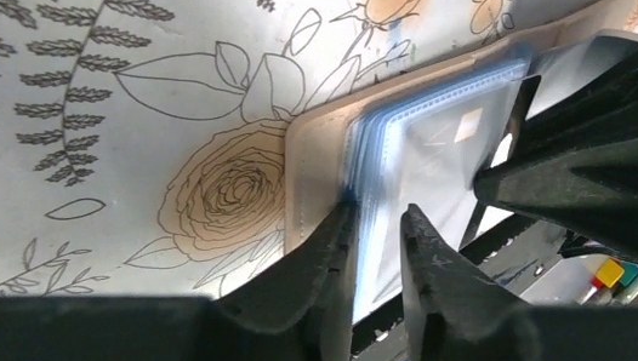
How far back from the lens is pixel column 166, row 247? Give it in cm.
roughly 12.1 cm
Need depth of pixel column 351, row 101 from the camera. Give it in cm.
roughly 12.4 cm
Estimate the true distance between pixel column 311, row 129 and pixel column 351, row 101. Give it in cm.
roughly 1.2 cm
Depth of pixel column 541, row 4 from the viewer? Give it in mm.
roughly 151 mm
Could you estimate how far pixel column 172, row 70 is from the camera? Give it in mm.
roughly 91 mm
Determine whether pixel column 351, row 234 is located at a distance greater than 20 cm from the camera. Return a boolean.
false
